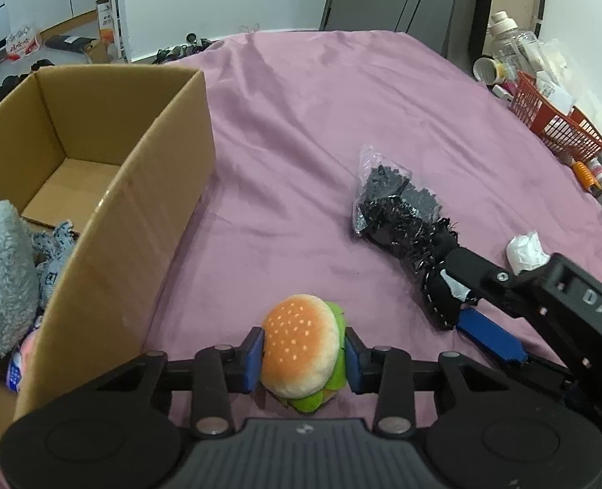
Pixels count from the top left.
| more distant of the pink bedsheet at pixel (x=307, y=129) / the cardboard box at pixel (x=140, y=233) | The pink bedsheet. |
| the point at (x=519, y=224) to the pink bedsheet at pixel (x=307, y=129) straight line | 21 cm. |
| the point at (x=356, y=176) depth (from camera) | 22 cm. |
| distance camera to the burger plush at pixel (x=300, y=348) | 13 cm. |
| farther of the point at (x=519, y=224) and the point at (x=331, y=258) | The point at (x=519, y=224). |
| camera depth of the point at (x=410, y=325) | 17 cm. |
